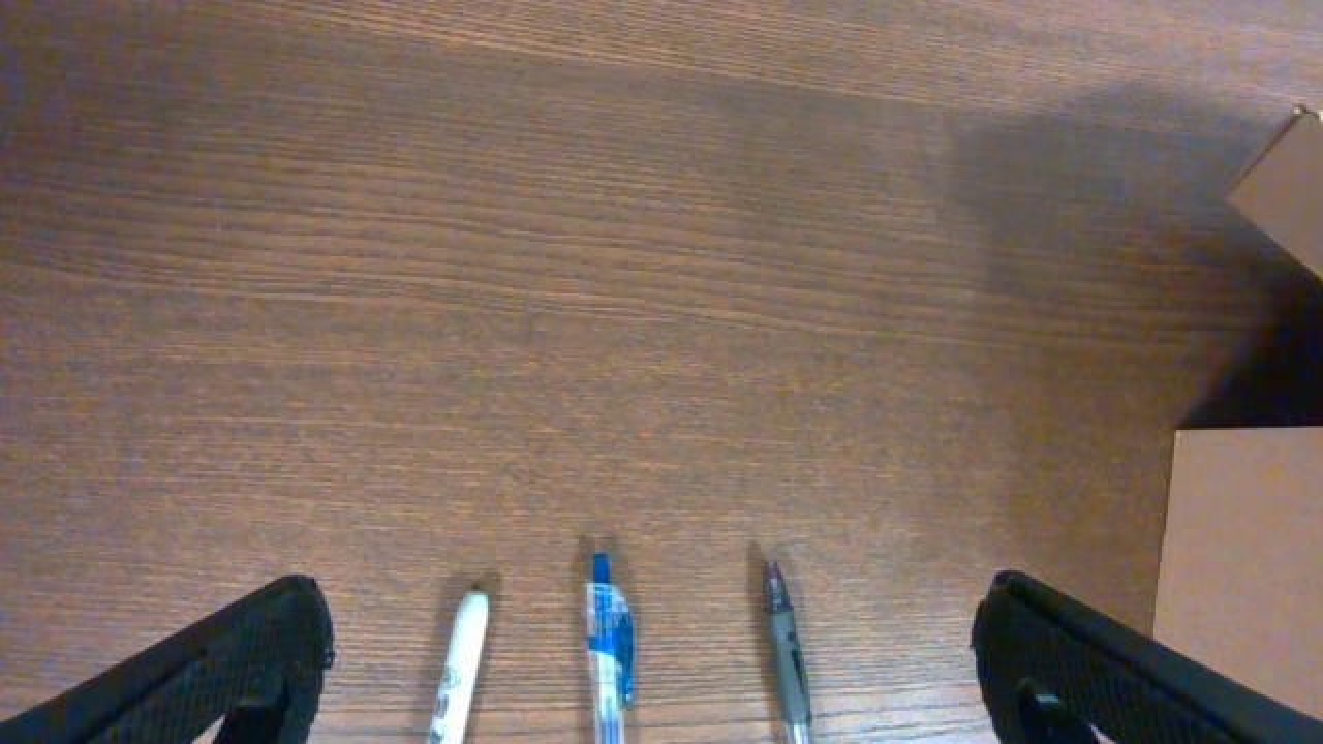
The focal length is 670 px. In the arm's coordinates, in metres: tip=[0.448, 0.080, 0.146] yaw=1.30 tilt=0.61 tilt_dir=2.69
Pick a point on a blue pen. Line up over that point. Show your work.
Blue pen: pixel (608, 608)
Where the gripper would land: (606, 524)
Error right in the image: about 0.002 m
Error up in the image: about -0.029 m
Image right, in the arm's axes = (cos(yaw), sin(yaw)) = (cos(1.30), sin(1.30)) = (0.267, 0.964)
Image up, in the arm's axes = (-sin(yaw), cos(yaw)) = (-0.964, 0.267)
Move = error right * image right + error up * image up = 0.002 * (0.267, 0.964) + (-0.029) * (-0.964, 0.267) = (0.028, -0.006) m
Goal = tip + move = (0.448, 0.080) + (0.028, -0.006) = (0.476, 0.074) m
Distance to move = sqrt(0.028^2 + (-0.006)^2) = 0.029 m
Lined up to begin with (within 0.02 m)? 0.029 >= 0.02, so no
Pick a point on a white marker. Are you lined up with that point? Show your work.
White marker: pixel (470, 618)
Where the gripper would land: (606, 524)
Error right in the image: about -0.046 m
Error up in the image: about -0.032 m
Image right, in the arm's axes = (cos(yaw), sin(yaw)) = (cos(1.30), sin(1.30)) = (0.267, 0.964)
Image up, in the arm's axes = (-sin(yaw), cos(yaw)) = (-0.964, 0.267)
Move = error right * image right + error up * image up = -0.046 * (0.267, 0.964) + (-0.032) * (-0.964, 0.267) = (0.019, -0.053) m
Goal = tip + move = (0.448, 0.080) + (0.019, -0.053) = (0.467, 0.027) m
Distance to move = sqrt(0.019^2 + (-0.053)^2) = 0.056 m
Lined up (within 0.02 m)? 0.056 >= 0.02, so no
